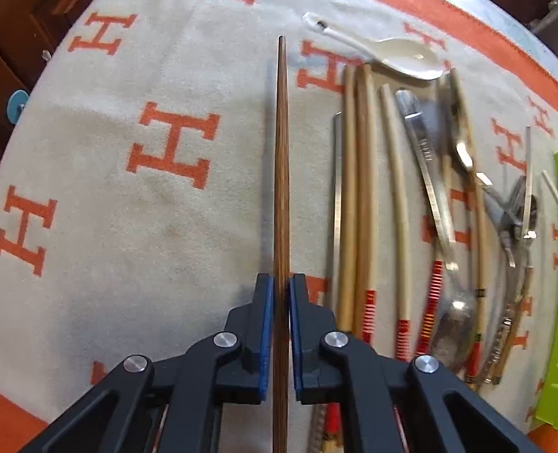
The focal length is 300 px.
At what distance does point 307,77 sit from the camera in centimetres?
16.9

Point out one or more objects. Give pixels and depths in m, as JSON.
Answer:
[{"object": "metal chopstick", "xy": [337, 207], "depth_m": 0.157}, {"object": "dark wooden chopstick", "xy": [281, 169], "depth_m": 0.150}, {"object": "white ceramic spoon", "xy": [391, 52], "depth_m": 0.177}, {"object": "big steel spoon", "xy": [438, 212], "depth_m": 0.165}]

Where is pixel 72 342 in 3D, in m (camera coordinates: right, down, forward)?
(-0.112, 0.066, 0.123)

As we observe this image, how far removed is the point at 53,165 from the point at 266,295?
14.5cm

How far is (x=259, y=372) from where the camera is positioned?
0.250 feet

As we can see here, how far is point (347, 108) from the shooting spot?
0.167 metres

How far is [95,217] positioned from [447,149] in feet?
0.728

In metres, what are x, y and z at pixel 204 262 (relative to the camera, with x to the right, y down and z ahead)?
(-0.037, 0.018, 0.142)

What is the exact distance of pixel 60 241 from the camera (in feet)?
0.428

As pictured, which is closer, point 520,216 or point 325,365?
point 325,365

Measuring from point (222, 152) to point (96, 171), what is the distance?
0.240ft

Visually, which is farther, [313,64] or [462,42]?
[462,42]

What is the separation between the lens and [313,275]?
0.149m

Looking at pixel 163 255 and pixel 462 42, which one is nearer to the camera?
pixel 163 255

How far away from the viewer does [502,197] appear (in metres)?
0.180

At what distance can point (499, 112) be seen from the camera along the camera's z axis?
0.198 m

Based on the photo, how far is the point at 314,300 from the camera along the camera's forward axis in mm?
147

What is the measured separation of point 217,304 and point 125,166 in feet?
0.290
